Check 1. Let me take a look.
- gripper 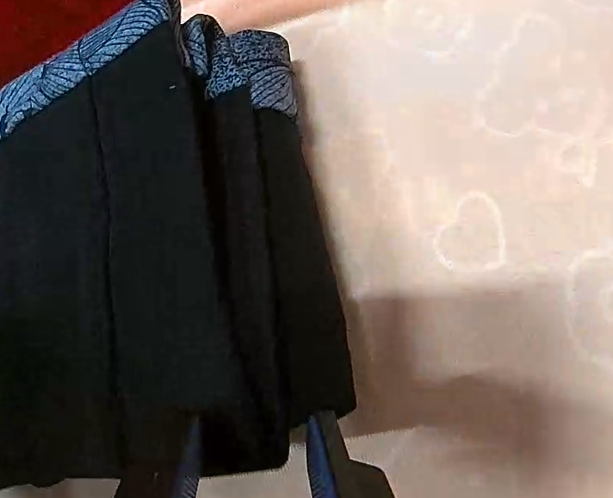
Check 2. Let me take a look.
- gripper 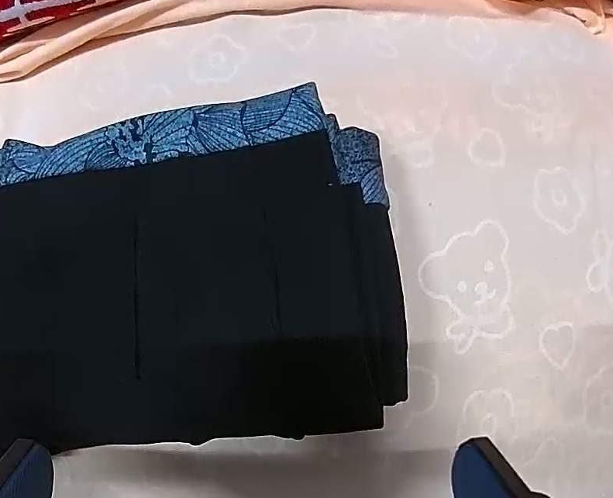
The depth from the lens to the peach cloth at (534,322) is 30cm.
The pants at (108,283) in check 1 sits 16cm from the camera.
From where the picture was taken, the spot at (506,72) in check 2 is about 36cm away.
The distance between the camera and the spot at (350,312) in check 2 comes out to 24cm.
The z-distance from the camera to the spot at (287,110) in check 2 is 26cm.
